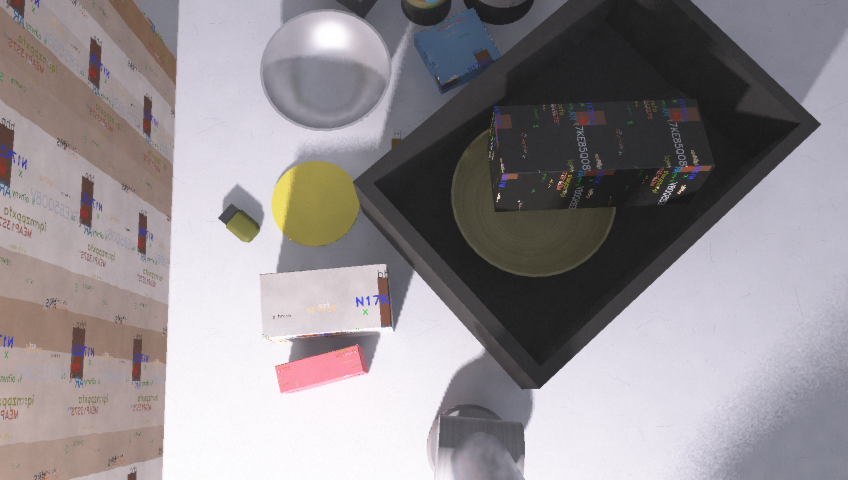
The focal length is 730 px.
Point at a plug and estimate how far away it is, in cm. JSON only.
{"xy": [240, 223], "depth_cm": 79.6}
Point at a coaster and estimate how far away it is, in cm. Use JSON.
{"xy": [315, 203], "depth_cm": 81.3}
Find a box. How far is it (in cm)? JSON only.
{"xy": [321, 369], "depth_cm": 71.2}
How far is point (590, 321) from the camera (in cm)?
67.1
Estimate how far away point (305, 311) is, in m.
0.717
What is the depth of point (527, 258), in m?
0.789
